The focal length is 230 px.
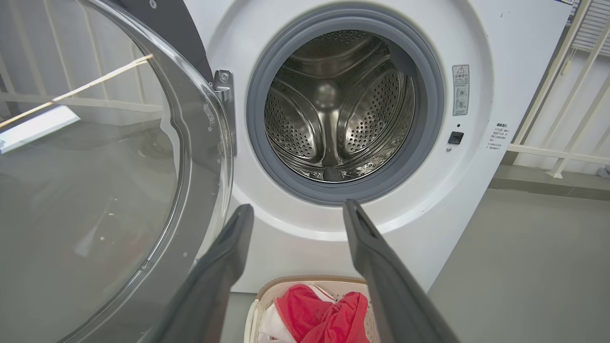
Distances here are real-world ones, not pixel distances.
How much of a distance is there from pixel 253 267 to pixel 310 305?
14.4cm

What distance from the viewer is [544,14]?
0.955ft

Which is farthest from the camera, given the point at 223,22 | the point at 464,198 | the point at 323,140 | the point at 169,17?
the point at 323,140

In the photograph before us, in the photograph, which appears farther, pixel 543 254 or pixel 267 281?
pixel 543 254

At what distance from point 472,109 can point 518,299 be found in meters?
0.606

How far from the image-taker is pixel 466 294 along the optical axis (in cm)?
60.7

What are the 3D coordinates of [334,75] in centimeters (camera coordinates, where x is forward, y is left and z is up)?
(61.7, -8.2, 23.9)

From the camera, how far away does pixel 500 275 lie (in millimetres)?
674

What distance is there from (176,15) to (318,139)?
0.517 meters

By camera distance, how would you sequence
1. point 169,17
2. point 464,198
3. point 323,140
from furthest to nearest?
point 323,140
point 464,198
point 169,17

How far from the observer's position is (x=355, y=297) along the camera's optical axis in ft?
1.190

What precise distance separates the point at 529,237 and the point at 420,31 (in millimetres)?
1003

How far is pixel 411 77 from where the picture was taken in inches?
14.17

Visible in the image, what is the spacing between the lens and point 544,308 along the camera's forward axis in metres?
0.579

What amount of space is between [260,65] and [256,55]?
14mm

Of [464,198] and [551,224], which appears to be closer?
[464,198]

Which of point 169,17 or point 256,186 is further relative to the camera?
point 256,186

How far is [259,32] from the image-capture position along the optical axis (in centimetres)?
31.1

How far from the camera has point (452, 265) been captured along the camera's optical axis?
0.690 meters

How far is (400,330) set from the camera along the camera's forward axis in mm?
54

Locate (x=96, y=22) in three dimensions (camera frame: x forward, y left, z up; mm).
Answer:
(149, 142, 98)

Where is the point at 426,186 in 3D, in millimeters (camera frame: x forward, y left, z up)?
(431, -230, -41)

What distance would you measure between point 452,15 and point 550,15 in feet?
0.453
